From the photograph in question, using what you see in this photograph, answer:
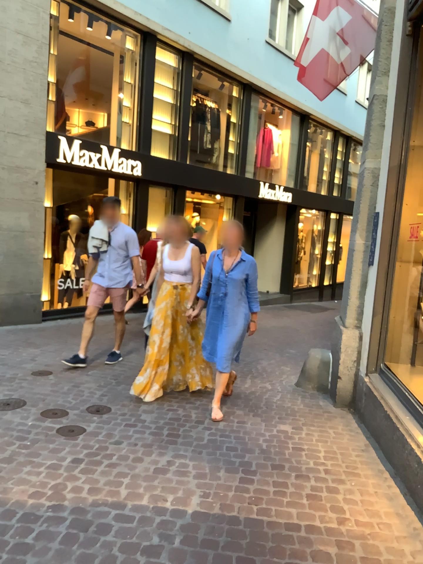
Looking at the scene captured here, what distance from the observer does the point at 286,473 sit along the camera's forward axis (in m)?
2.83

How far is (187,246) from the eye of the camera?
4188 mm

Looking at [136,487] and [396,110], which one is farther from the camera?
[396,110]

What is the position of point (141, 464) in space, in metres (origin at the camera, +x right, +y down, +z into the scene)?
(-0.42, 1.13, 2.83)

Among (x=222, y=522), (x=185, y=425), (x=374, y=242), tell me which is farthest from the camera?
(x=374, y=242)

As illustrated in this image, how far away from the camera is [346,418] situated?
390 centimetres

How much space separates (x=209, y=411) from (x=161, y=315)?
3.10 feet

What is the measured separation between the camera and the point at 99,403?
3.88 metres

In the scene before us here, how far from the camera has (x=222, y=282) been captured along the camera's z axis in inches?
153

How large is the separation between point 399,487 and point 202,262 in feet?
7.36

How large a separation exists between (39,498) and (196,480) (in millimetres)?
834

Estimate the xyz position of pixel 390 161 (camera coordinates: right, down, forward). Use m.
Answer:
(1.42, -0.91, 3.76)

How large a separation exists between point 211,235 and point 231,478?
2102 mm

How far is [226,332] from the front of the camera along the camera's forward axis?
392 centimetres

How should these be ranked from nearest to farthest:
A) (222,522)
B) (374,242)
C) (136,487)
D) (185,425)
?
1. (222,522)
2. (136,487)
3. (185,425)
4. (374,242)

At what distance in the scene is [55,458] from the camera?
9.36 ft

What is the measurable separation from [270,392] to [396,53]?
305 centimetres

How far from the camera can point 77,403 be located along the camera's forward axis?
12.6 ft

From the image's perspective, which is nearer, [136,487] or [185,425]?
[136,487]

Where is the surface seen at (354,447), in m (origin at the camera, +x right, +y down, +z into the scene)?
(1.01, 1.20, 3.31)

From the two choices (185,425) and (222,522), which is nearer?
(222,522)

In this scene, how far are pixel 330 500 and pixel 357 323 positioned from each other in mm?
1918

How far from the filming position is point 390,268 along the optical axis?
386cm
